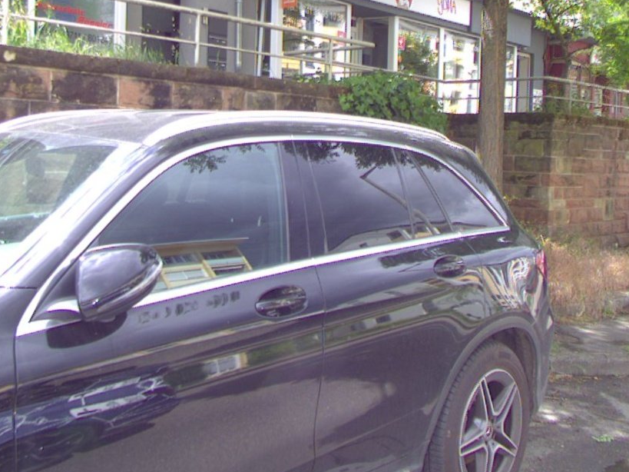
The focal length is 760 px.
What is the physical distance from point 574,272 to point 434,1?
29.3 feet

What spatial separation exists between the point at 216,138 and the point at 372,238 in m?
1.29

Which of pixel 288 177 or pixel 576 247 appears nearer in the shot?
pixel 288 177

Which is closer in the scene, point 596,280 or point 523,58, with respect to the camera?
point 596,280

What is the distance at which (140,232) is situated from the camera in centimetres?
342

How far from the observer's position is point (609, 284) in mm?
7351

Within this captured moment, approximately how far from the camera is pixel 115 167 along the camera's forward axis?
2249mm

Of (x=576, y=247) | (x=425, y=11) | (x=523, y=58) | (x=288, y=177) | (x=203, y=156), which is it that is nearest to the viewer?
(x=203, y=156)

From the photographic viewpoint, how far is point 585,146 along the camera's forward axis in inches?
410

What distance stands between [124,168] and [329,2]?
39.4 feet

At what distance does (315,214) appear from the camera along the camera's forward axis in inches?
108

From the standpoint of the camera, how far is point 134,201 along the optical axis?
211cm

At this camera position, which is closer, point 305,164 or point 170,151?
point 170,151

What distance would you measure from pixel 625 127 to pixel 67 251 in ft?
31.8

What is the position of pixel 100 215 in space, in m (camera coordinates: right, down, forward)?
(-1.05, -0.09, 3.61)

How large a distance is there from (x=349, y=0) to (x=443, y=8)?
2.86 meters

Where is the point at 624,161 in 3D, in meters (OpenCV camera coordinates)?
(4.31, -1.04, 11.45)

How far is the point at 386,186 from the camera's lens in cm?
322

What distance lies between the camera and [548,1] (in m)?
11.9

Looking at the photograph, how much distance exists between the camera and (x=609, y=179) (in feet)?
36.6

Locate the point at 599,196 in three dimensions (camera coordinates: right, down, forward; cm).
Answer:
(378, -55, 1096)

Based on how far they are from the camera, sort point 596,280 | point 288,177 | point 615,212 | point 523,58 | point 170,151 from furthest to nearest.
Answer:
1. point 523,58
2. point 615,212
3. point 596,280
4. point 288,177
5. point 170,151

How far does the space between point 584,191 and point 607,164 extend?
30.1 inches
